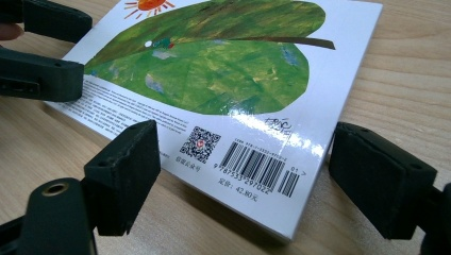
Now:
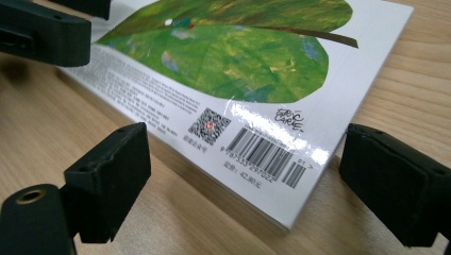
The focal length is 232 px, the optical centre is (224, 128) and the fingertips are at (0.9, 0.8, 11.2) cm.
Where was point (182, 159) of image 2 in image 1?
[177, 180]
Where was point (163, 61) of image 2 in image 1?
[147, 83]
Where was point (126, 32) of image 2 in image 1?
[107, 58]
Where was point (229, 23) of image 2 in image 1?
[208, 39]
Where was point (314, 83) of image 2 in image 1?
[297, 89]
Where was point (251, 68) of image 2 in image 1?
[234, 81]
